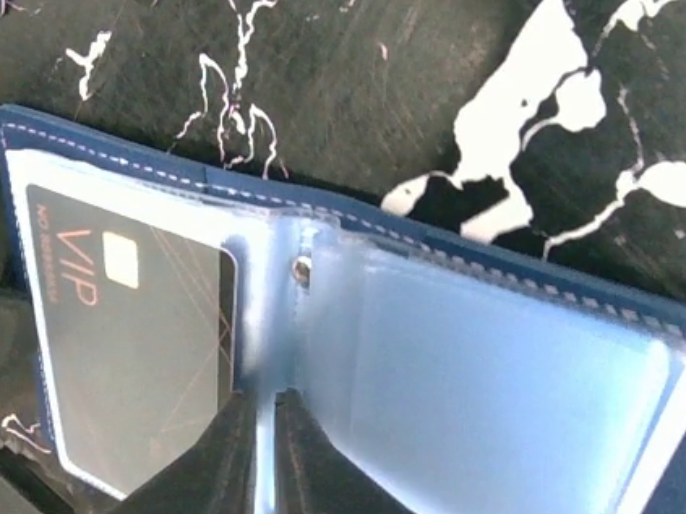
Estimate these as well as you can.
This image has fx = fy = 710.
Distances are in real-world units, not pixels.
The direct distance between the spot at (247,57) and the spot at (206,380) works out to 2.6 inches.
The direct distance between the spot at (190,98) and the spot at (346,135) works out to 1.3 inches.
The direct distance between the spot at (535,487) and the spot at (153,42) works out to 4.3 inches.
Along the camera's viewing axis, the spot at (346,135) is 4.9 inches out.
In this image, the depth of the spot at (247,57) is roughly 5.0 inches.
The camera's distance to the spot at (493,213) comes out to 4.8 inches.
